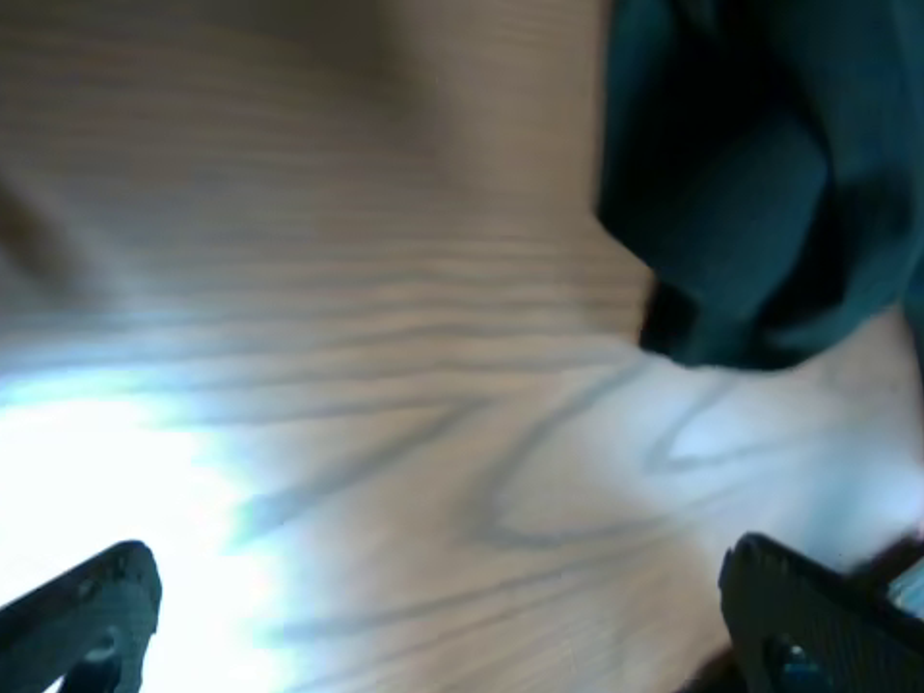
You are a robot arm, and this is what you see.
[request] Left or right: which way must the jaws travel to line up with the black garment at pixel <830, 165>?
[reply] Right.
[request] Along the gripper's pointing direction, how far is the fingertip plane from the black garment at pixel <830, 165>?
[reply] 4.2 inches.
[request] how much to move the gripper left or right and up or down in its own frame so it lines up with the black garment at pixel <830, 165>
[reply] Right by 4.2 inches; up by 1.7 inches.
